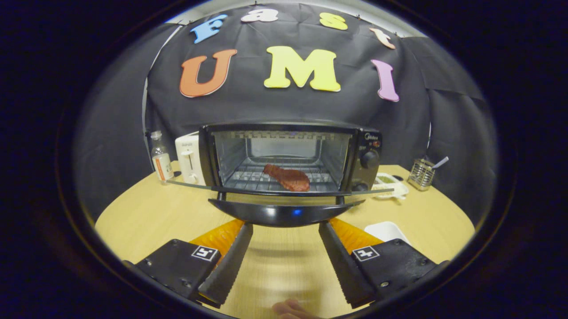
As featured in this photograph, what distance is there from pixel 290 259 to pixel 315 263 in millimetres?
39

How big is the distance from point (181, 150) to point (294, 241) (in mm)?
367

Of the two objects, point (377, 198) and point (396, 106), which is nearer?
point (377, 198)

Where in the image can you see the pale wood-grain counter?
[146, 212]

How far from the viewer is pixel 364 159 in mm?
231

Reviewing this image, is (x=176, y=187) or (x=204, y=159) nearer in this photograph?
(x=204, y=159)

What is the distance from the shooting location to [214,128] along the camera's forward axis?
221 millimetres

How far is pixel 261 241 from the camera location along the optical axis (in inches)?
7.97

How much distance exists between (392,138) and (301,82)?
24.15 inches

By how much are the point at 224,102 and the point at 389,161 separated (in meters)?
0.976

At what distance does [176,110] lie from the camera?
1.801 feet

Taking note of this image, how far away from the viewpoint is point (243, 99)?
22.46 inches

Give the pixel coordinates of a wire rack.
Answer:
(253, 179)

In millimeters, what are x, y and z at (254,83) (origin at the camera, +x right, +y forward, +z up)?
(-155, 544, 406)

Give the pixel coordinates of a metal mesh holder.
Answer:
(421, 174)

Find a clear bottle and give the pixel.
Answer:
(160, 157)

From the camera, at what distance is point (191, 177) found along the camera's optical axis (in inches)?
13.14

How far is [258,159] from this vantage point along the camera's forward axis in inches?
17.87

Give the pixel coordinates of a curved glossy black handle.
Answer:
(284, 213)

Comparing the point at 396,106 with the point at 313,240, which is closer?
the point at 313,240

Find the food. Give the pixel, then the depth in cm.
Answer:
(287, 177), 29.8 cm

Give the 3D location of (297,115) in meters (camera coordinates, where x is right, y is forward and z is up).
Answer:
(0.042, 0.611, 0.233)

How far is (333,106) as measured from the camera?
0.595 metres
